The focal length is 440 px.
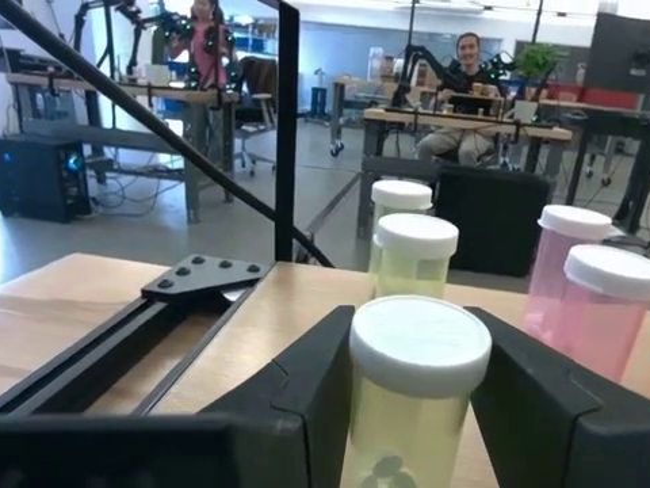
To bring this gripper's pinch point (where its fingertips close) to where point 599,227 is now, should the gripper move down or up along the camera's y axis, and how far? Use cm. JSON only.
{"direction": "up", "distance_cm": 2.7}

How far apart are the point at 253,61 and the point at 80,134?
173.3cm

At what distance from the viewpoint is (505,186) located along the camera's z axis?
2.292 meters

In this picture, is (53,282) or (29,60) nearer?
(53,282)

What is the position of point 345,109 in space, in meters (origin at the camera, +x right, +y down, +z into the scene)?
(0.259, -1.591, 5.200)

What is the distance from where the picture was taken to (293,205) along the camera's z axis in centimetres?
26.6

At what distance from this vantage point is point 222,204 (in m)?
3.529

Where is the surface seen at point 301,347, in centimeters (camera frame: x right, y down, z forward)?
(-0.4, 1.9, 8.2)

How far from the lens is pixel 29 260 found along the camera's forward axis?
2358mm

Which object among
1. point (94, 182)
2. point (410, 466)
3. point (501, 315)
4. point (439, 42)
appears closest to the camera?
point (410, 466)

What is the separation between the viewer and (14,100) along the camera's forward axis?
336.4 cm

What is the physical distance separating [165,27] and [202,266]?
3493 millimetres

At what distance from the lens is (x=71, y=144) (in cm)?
297.1

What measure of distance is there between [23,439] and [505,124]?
2672 mm

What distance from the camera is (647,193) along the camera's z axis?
8.947 feet

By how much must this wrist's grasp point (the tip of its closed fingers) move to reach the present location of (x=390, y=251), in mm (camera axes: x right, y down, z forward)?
(2, -18, 43)

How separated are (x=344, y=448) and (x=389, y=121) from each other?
2.735 meters

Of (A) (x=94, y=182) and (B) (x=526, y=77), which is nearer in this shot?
(B) (x=526, y=77)

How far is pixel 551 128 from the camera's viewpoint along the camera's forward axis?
7.723 ft

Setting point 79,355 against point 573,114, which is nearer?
point 79,355

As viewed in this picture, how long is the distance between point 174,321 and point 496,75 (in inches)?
115.29

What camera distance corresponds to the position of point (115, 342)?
24.1 cm

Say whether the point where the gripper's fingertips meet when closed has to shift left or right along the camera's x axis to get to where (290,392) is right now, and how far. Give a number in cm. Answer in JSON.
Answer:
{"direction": "left", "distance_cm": 2.6}

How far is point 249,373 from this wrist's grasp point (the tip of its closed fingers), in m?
0.090

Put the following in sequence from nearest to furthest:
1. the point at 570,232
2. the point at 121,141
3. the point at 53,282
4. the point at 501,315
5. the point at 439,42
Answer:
the point at 570,232, the point at 501,315, the point at 53,282, the point at 121,141, the point at 439,42

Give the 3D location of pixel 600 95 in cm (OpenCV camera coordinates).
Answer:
(180.0, -97.2, 269.2)

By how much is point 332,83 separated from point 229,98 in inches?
78.31
